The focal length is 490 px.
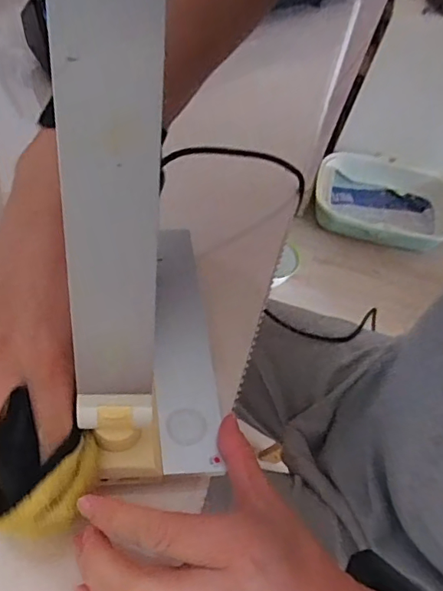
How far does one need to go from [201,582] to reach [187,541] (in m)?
0.02

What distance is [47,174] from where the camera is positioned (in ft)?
0.90

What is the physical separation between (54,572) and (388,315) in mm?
1347

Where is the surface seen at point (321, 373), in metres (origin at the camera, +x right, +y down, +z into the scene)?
(0.115, 0.100, 0.604)

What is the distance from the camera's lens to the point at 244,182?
0.51m

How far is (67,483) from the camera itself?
0.25 meters

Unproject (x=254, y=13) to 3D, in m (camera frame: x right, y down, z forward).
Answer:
(0.015, -0.163, 0.363)

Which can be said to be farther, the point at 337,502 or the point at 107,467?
the point at 337,502

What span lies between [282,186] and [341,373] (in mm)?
227

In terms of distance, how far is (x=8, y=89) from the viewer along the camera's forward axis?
0.59m

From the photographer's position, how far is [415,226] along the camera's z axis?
165.7 cm

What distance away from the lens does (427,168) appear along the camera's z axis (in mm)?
1718

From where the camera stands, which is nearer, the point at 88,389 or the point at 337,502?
the point at 88,389

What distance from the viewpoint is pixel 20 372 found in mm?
254

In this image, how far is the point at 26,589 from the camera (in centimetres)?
24.7

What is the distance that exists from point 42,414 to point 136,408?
0.175 ft

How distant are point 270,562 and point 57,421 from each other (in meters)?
0.14

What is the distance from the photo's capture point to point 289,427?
1.916ft

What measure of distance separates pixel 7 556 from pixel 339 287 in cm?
133.6

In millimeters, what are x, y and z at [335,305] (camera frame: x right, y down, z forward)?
(309, 53, 1492)
